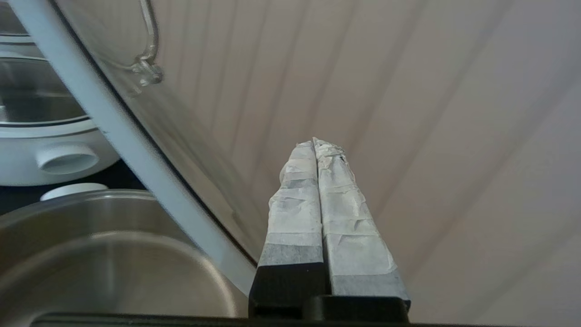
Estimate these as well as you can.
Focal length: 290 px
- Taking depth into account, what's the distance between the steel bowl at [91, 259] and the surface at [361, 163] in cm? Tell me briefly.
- Best guess: 39.1 centimetres.
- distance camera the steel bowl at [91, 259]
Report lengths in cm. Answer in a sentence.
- I'd say 40.0 centimetres.
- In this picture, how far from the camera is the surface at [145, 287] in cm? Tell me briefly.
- Close to 40.5 centimetres.
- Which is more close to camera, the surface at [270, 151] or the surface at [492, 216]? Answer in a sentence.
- The surface at [492, 216] is closer to the camera.
